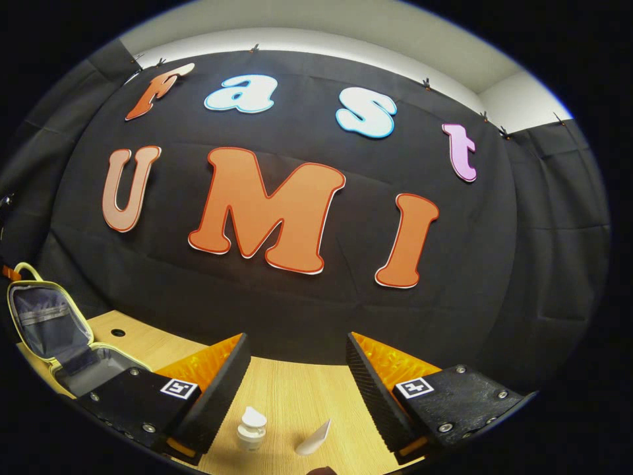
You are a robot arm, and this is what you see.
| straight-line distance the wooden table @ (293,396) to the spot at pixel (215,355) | 52 cm |
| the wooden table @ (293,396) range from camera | 42 cm |
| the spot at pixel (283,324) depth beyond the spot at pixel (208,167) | 8 cm |
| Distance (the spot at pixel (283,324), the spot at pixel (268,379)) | 21 cm |
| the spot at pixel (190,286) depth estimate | 50 cm |
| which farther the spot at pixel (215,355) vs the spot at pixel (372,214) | The spot at pixel (372,214) |
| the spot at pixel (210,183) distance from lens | 48 cm |
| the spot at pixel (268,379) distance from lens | 47 cm |
